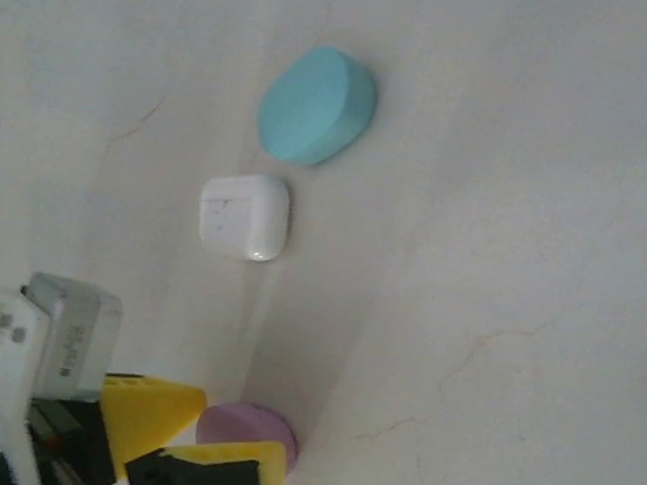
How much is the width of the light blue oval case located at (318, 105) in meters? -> Approximately 0.060 m
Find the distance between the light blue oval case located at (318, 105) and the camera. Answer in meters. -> Approximately 0.242 m
